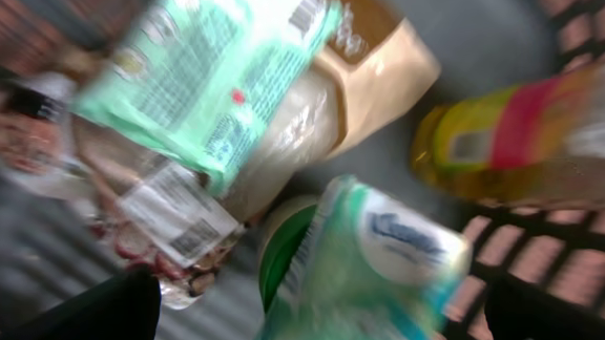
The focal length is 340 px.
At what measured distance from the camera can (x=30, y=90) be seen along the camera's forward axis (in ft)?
0.532

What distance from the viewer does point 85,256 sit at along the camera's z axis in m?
0.201

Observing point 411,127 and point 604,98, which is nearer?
point 604,98

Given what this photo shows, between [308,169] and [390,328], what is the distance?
0.122 meters

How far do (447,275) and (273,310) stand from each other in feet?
0.201

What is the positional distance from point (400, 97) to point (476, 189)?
7.7 cm

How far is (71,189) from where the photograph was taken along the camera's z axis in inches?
6.75

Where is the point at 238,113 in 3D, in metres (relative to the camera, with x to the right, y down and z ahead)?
(-0.029, -0.026, 0.159)

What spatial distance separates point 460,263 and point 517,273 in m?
0.078

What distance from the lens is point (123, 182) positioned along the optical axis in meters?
0.167

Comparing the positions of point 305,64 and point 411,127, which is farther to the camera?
point 411,127

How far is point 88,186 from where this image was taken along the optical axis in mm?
172

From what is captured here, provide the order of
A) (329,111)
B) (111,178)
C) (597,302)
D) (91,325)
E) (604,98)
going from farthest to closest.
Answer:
1. (329,111)
2. (111,178)
3. (597,302)
4. (604,98)
5. (91,325)

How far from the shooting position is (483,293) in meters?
0.176

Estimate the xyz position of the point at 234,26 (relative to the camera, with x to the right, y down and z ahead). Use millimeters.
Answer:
(-31, -66, 158)

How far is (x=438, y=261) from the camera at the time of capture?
111mm

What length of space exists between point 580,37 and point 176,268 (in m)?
0.291

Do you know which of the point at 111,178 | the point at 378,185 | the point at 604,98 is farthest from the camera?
the point at 378,185

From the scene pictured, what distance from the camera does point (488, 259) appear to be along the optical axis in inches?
7.36

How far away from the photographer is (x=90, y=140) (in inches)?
6.34

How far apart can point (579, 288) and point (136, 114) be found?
0.200 meters

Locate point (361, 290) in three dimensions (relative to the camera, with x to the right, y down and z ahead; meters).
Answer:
(0.018, 0.037, 0.105)

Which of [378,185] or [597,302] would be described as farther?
[378,185]
